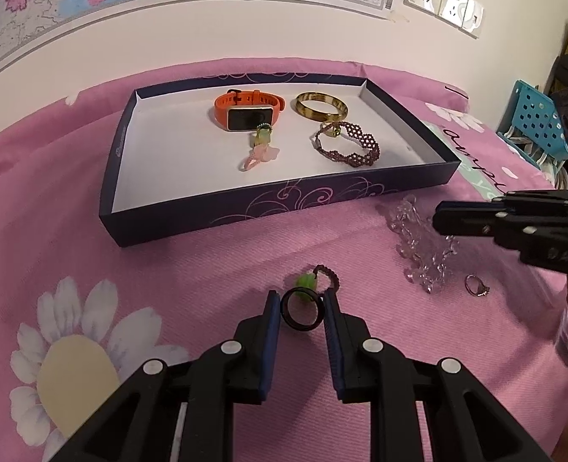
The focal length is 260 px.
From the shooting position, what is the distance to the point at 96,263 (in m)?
0.135

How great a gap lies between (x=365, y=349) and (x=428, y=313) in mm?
88

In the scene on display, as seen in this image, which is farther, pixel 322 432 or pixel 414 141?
pixel 414 141

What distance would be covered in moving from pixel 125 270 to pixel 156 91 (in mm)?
204

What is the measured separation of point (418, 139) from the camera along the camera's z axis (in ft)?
0.817

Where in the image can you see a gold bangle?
(321, 106)

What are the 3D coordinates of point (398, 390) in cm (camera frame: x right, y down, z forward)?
(3.0, 4.4, 5.6)

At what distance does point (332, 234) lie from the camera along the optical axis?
17.0 centimetres

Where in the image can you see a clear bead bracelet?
(417,254)

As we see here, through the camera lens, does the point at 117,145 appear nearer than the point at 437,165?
Yes

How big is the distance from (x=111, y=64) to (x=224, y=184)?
0.871 ft

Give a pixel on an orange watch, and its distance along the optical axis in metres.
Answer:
(246,111), 0.213 metres

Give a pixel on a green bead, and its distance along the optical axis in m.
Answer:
(306, 282), 0.133 m

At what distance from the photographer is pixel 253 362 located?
0.076 m

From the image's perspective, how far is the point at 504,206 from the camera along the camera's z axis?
0.126 m

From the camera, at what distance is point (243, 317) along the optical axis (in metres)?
0.128

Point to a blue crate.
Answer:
(538, 119)

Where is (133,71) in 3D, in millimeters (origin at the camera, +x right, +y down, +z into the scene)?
(-204, -210, 255)

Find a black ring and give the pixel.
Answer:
(289, 318)

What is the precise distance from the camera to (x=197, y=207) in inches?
5.67

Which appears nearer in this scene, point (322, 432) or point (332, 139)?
point (322, 432)

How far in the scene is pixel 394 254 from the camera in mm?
163

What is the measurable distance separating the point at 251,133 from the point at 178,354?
0.191m
